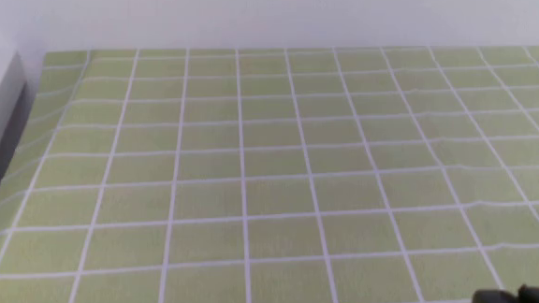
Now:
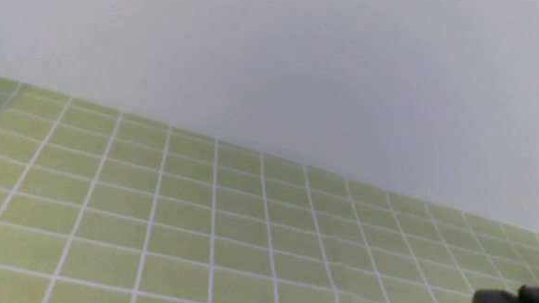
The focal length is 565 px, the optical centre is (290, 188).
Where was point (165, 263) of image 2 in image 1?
[265, 184]
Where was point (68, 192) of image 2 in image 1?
[160, 141]
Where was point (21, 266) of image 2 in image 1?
[138, 221]
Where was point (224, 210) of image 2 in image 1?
[309, 118]
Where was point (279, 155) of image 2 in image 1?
[352, 45]
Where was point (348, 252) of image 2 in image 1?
[448, 125]
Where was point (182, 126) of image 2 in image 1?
[248, 45]
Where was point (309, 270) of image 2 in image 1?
[410, 154]
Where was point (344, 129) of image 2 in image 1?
out of view
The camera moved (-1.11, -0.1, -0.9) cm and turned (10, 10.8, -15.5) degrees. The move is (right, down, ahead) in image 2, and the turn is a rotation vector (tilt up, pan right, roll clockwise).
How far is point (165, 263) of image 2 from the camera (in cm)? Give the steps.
Match in image 1: (265, 184)
Lens distortion: small
Without the rotation = (265, 184) rotated by (-10, -10.8, 15.5) degrees = (145, 262)
Shift in x = 145 - 165 = -20 px
Pixels from centre = 145 - 290 = -145 px
Depth = (focal length * move right - pixels from centre * move ahead) / shift = (565 * (-1.11) - (-145) * (-0.9)) / (-20) = (-627.15 - 130.5) / (-20) = -757.65 / (-20) = 37.9 cm
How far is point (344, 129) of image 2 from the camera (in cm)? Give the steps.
Match in image 1: out of view, so can't triangulate
Depth by eye: about 56.8 cm
